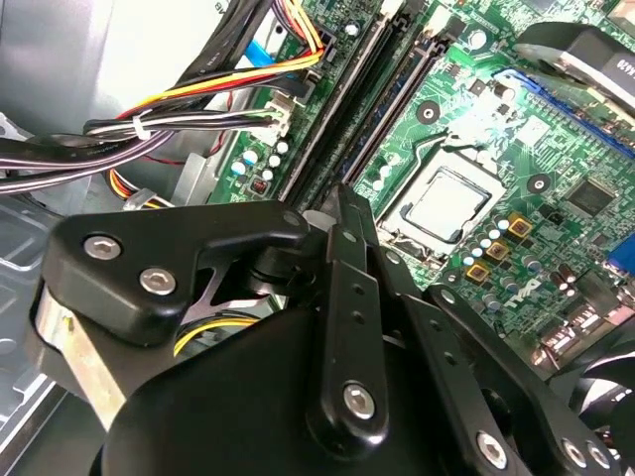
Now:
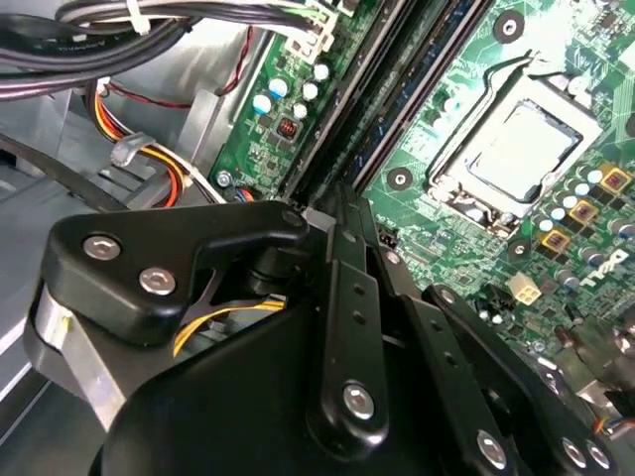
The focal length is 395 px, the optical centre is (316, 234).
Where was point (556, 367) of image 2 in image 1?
hidden
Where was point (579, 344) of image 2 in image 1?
hidden
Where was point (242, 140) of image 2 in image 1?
[225, 192]
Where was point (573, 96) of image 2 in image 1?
[482, 164]
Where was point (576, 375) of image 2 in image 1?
hidden
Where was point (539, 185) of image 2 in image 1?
[461, 230]
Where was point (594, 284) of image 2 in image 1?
[516, 305]
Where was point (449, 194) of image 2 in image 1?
[390, 235]
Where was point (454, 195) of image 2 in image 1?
[394, 236]
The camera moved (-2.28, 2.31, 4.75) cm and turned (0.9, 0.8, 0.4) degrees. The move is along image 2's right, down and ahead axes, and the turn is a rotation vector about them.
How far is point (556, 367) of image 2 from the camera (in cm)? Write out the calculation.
In image 1: hidden, so can't triangulate
Depth by eye ~ 23.7 cm
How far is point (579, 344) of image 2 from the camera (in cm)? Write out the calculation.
In image 1: hidden, so can't triangulate
Depth by eye ~ 22.4 cm
